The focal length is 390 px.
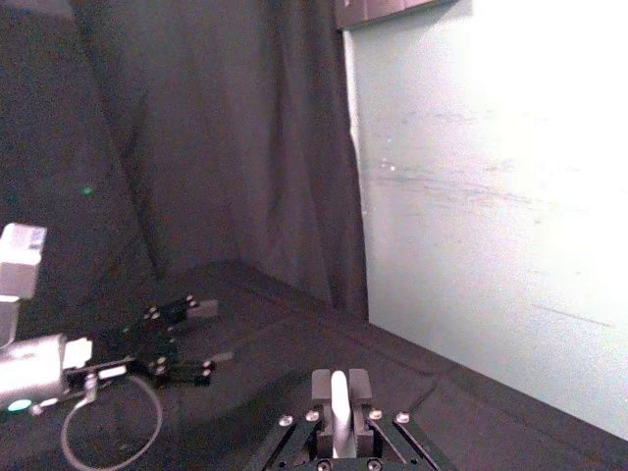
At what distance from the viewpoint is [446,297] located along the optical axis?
32.95 inches

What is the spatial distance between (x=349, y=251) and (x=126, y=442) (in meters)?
0.628

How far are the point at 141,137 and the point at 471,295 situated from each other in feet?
2.383

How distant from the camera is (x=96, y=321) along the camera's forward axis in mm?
686

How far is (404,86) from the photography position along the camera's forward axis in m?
0.768

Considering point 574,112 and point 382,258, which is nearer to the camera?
point 574,112

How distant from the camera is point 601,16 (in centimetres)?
51.8

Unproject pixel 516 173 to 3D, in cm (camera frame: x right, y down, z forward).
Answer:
(34.8, -10.8, 65.7)

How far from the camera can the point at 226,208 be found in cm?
87.4

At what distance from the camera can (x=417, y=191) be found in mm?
816

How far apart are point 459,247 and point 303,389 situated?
46.2cm

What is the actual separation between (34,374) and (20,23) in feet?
1.852

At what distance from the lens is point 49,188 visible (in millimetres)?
676

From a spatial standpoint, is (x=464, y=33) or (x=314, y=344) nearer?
(x=314, y=344)

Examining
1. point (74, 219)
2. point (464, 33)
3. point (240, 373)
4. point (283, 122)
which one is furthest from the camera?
point (283, 122)

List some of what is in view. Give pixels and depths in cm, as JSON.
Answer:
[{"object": "dark curtain", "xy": [197, 147], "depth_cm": 79.8}]

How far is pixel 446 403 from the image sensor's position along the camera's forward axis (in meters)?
0.426

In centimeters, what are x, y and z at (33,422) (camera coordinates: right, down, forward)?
(-33.7, 22.5, 46.2)
